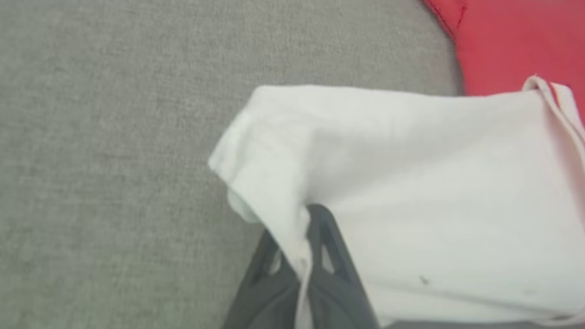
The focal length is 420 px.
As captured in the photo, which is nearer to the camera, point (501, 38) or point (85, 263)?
point (85, 263)

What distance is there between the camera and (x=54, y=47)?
0.550 ft

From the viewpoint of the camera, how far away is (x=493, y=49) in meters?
0.229

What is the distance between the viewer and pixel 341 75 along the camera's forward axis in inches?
7.45

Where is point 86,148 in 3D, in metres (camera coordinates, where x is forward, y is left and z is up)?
(0.140, 0.066, 0.005)

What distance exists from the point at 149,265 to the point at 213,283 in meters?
0.018

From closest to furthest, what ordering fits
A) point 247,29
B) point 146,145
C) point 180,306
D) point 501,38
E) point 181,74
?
point 180,306 < point 146,145 < point 181,74 < point 247,29 < point 501,38

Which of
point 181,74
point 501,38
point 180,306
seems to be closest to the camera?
point 180,306

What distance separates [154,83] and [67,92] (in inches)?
1.16

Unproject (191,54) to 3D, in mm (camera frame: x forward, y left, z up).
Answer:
(179, 42, 45)

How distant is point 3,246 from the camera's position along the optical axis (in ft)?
0.376

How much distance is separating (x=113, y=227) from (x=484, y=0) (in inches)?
10.02

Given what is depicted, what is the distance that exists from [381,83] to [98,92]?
0.114m

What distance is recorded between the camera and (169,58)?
0.175 metres

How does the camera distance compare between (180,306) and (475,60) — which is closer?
(180,306)

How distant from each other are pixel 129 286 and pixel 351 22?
0.558ft

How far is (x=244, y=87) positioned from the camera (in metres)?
0.172

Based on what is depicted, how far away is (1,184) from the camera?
0.414 ft

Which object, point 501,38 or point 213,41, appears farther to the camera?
point 501,38

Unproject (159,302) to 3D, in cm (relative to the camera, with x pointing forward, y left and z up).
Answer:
(11.2, 3.5, -3.7)

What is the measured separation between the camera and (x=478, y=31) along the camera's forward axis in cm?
23.9

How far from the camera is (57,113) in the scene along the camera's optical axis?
14.7 cm
